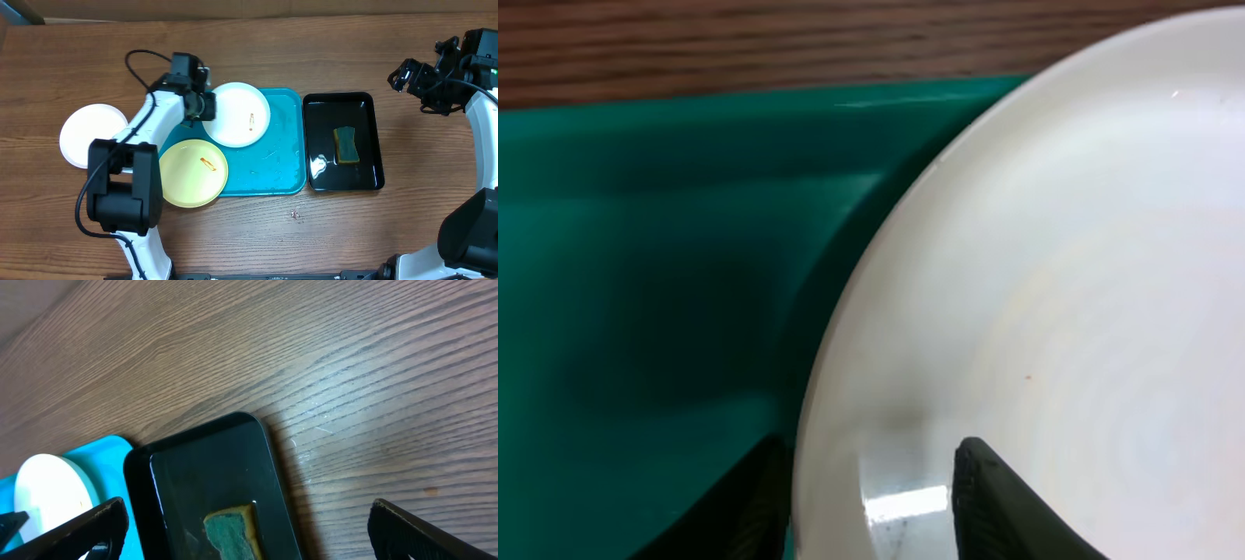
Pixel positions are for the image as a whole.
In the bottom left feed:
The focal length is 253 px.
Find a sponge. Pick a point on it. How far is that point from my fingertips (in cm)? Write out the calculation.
Where the fingertips would meet: pixel (246, 511), depth ≈ 9.5 cm
Sponge: pixel (232, 533), depth ≈ 25.6 cm
Ahead = object depth − fingertip depth = 25.6 − 9.5 = 16.1 cm
Right of the fingertips ≈ -1.5 cm
Down from the fingertips ≈ 8.1 cm
Distance = √(ahead² + right² + down²) = √(16.1² + (-1.5)² + 8.1²) = 18.1 cm
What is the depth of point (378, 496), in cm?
23.1
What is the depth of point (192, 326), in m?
0.313
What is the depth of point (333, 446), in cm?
24.7
